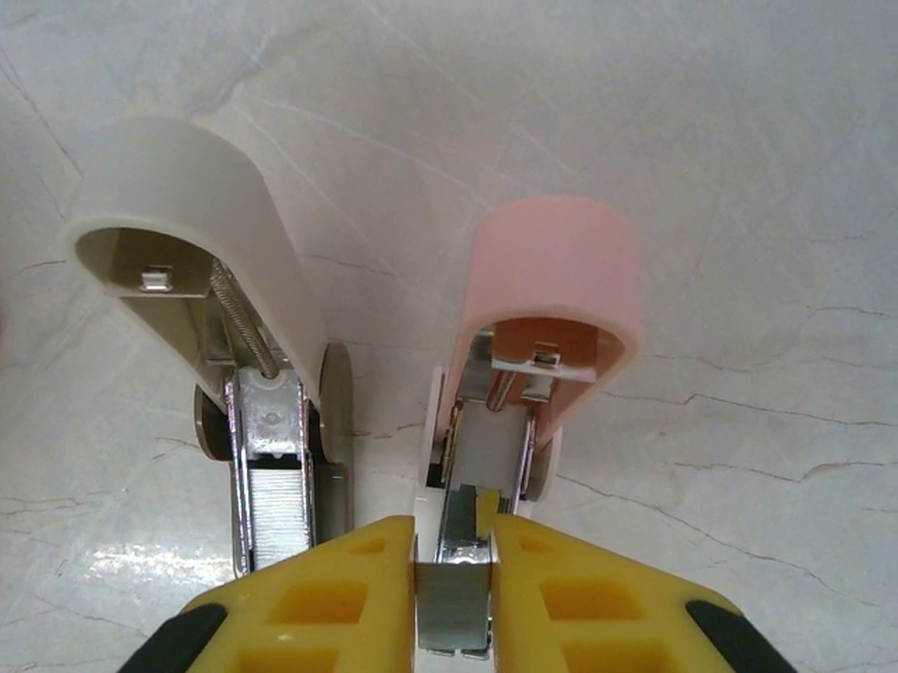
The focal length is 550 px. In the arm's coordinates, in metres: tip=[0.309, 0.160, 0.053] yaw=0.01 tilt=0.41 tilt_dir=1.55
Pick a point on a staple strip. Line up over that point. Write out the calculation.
Staple strip: at (453, 617)
Going straight down, the gripper lands at: (449, 508)
Error right in the picture ~ 0.001 m
Error up in the picture ~ -0.013 m
Picture right, in the arm's axes = (cos(yaw), sin(yaw)) = (cos(0.01), sin(0.01)) = (1.000, 0.010)
Picture up, in the arm's axes = (-sin(yaw), cos(yaw)) = (-0.010, 1.000)
Move = error right * picture right + error up * picture up = 0.001 * (1.000, 0.010) + (-0.013) * (-0.010, 1.000) = (0.001, -0.013) m
New position = tip + move = (0.309, 0.160) + (0.001, -0.013) = (0.310, 0.147) m
Length of the move = sqrt(0.001**2 + (-0.013)**2) = 0.013 m
Lined up already (within 0.02 m)? 0.013 < 0.02, so yes
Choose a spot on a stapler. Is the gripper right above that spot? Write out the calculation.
Stapler: at (547, 302)
Going straight down, the gripper lands at: (449, 508)
Error right in the picture ~ 0.010 m
Error up in the picture ~ 0.040 m
Picture right, in the arm's axes = (cos(yaw), sin(yaw)) = (cos(0.01), sin(0.01)) = (1.000, 0.010)
Picture up, in the arm's axes = (-sin(yaw), cos(yaw)) = (-0.010, 1.000)
Move = error right * picture right + error up * picture up = 0.010 * (1.000, 0.010) + 0.040 * (-0.010, 1.000) = (0.010, 0.040) m
New position = tip + move = (0.309, 0.160) + (0.010, 0.040) = (0.319, 0.200) m
Length of the move = sqrt(0.010**2 + 0.040**2) = 0.041 m
Lined up (within 0.02 m)? 0.041 >= 0.02, so no
